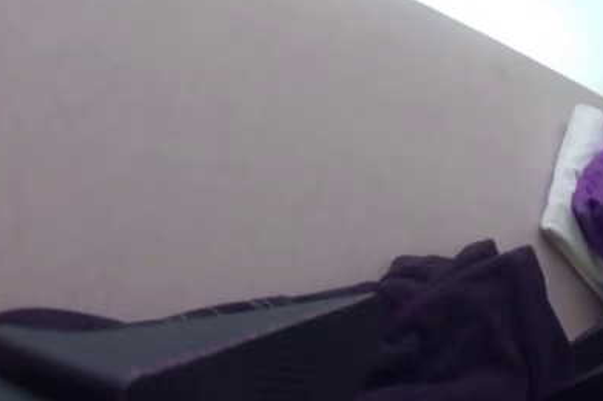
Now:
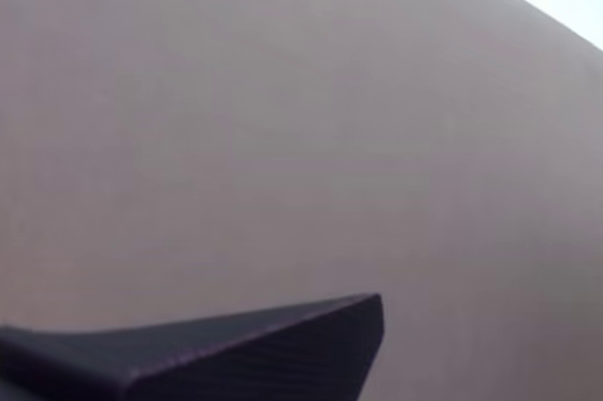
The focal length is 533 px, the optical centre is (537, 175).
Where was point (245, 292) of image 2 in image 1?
[128, 312]
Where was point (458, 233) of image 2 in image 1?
[342, 246]
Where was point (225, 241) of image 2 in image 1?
[109, 265]
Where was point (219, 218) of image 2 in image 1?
[103, 244]
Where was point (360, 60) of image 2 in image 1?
[240, 83]
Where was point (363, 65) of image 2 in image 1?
[243, 87]
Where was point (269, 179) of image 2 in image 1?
[148, 205]
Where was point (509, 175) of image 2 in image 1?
[401, 184]
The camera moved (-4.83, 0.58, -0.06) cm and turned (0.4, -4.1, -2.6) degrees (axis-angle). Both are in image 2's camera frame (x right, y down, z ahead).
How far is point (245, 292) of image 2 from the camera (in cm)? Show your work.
In image 1: (128, 312)
Lens distortion: too large to triangulate
Depth ~ 18.1 cm
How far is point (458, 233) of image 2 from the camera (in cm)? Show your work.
In image 1: (342, 246)
Lens distortion: too large to triangulate
Depth ~ 29.7 cm
